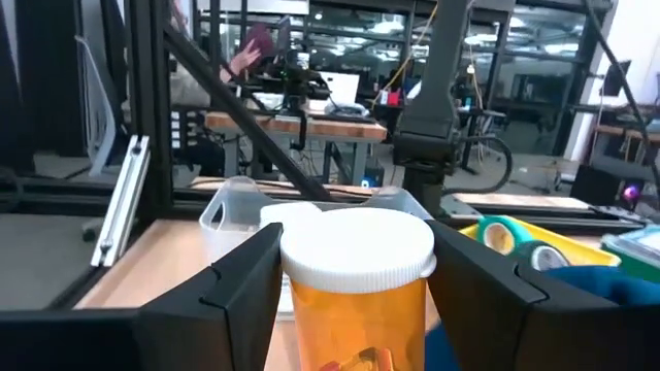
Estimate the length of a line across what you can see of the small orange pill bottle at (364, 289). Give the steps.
Physical size ≈ 3.7 cm
Endpoints: (292, 289), (428, 289)
Size in the image = 428 − 292 = 136 px
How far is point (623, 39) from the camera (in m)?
3.47
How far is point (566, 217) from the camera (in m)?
0.52
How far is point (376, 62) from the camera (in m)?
4.13
